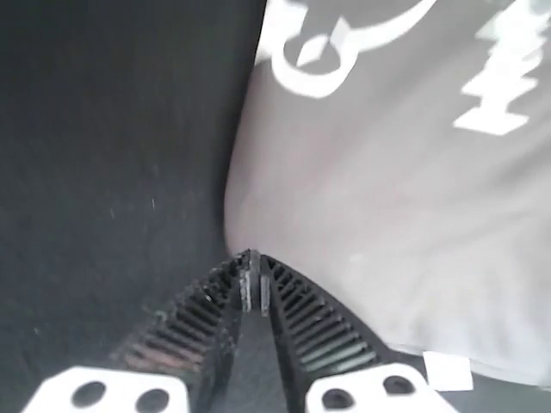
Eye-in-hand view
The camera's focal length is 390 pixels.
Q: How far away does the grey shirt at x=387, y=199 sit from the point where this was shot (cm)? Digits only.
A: 18.4
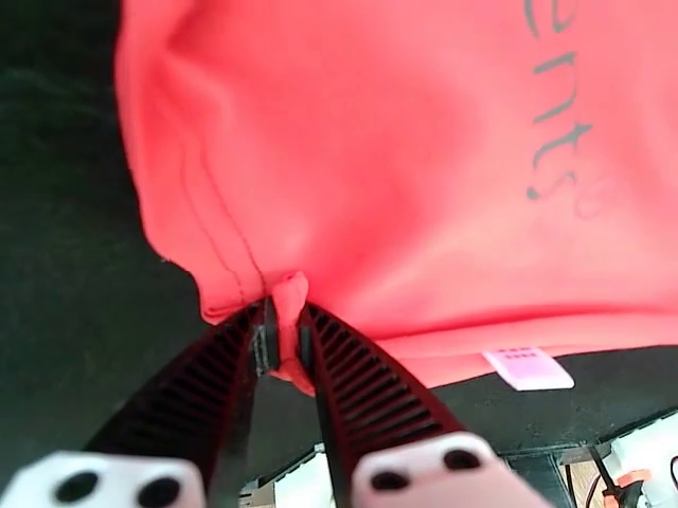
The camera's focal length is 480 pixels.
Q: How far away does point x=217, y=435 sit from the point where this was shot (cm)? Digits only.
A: 8.4
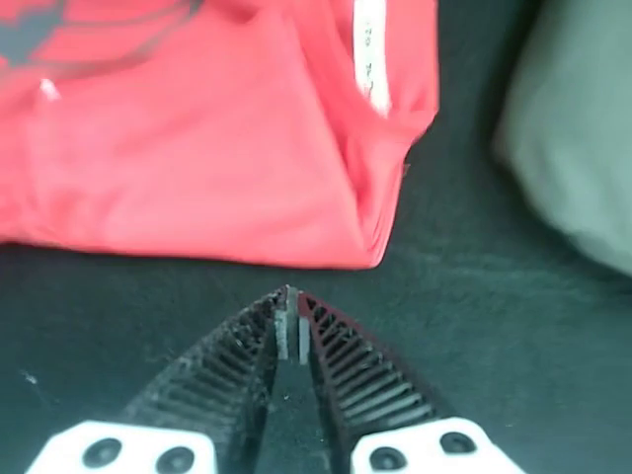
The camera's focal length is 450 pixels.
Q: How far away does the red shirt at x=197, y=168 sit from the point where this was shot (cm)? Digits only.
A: 18.4
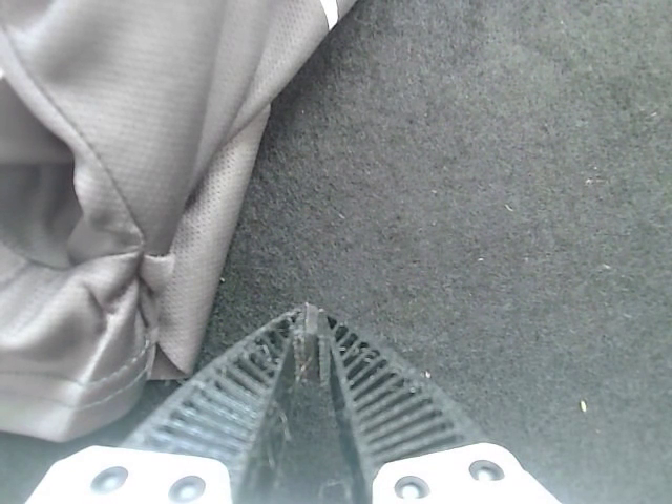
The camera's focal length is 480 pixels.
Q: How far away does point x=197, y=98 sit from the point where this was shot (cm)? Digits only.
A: 12.6
